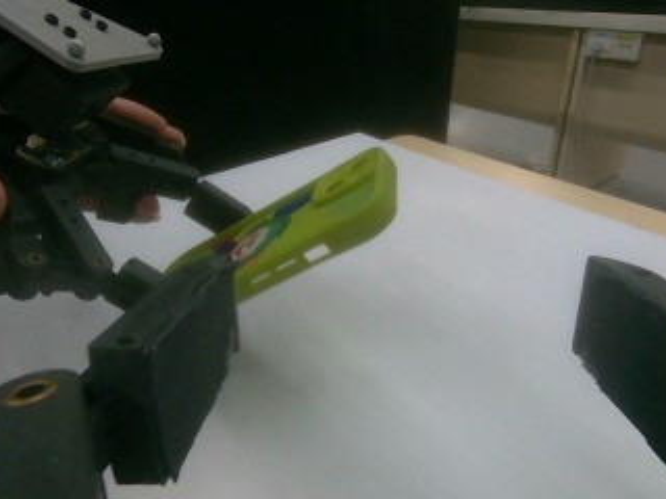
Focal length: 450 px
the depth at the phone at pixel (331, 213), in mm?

197 mm or so.

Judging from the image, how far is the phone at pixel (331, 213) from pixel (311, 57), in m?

Close to 1.234 m.

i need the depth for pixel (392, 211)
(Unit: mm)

I'd say 183 mm.

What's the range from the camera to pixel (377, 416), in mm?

240 mm.

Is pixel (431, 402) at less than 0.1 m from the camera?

No

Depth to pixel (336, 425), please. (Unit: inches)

It's 9.3 in away.

